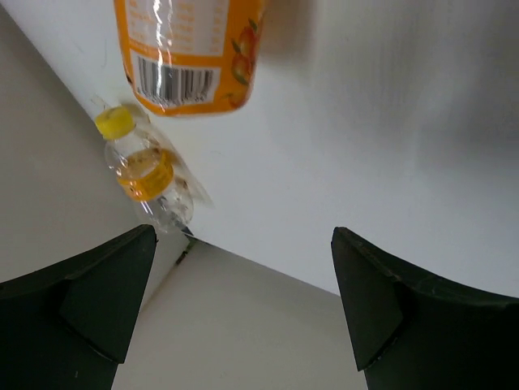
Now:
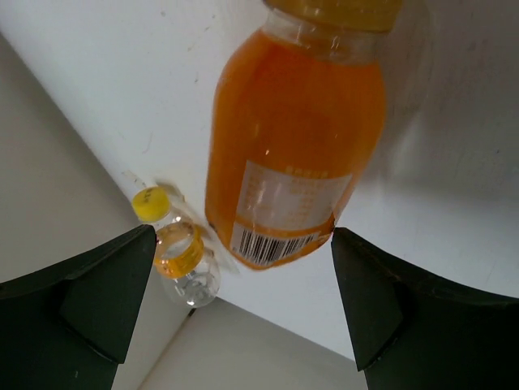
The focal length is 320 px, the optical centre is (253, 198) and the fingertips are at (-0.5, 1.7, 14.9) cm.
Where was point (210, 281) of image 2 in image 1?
[183, 212]
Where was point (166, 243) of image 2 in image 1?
[135, 168]
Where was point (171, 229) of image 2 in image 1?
[142, 157]
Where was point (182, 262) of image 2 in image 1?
[148, 183]
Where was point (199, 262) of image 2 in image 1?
[166, 186]
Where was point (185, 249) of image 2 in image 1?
[150, 171]
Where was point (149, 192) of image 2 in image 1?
[112, 111]
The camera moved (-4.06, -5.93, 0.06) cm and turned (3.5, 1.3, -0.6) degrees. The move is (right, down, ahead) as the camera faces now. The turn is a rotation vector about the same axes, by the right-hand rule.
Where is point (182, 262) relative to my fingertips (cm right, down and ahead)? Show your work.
Same point in image 1: (148, 183)
Lens distortion: small
With the camera's turn undone = (148, 183) rotated by (-3.5, -1.3, 0.6) degrees = (140, 201)
Shift in y = 201 − 262 = -61 px
Pixels from centre = 201 − 198 = 3 px
Depth = (focal length × move down − pixels from centre × move ahead) / shift = (320 × (-5.93) − 3 × 0.06) / (-61) = (-1897.6 − 0.18) / (-61) = -1897.78 / (-61) = 31.1 cm
Right of the camera = (x − centre x) × depth / focal length = (182 − 253) × 31.1 / 320 = -6.9 cm
Down from the camera = (y − centre y) × depth / focal length = (262 − 198) × 31.1 / 320 = 6.2 cm
From the fingertips = (right, down, depth) − fingertips = (-6.9, 6.2, 31.1) − (-0.5, 1.7, 14.9) = (-6.4, 4.5, 16.2) cm
Is that point where the fingertips would close? no
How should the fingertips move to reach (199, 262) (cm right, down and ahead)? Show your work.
Same point in image 1: (166, 186)
Lens distortion: small
With the camera's turn undone = (166, 186) rotated by (-3.5, -1.3, 0.6) degrees = (158, 205)
Shift in y = 205 − 262 = -57 px
Pixels from centre = 205 − 198 = 7 px
Depth = (focal length × move down − pixels from centre × move ahead) / shift = (320 × (-5.93) − 7 × 0.06) / (-57) = (-1897.6 − 0.42) / (-57) = -1898.02 / (-57) = 33.3 cm
Right of the camera = (x − centre x) × depth / focal length = (199 − 253) × 33.3 / 320 = -5.6 cm
Down from the camera = (y − centre y) × depth / focal length = (262 − 198) × 33.3 / 320 = 6.7 cm
From the fingertips = (right, down, depth) − fingertips = (-5.6, 6.7, 33.3) − (-0.5, 1.7, 14.9) = (-5.1, 5.0, 18.4) cm
Is that point where the fingertips would close? no
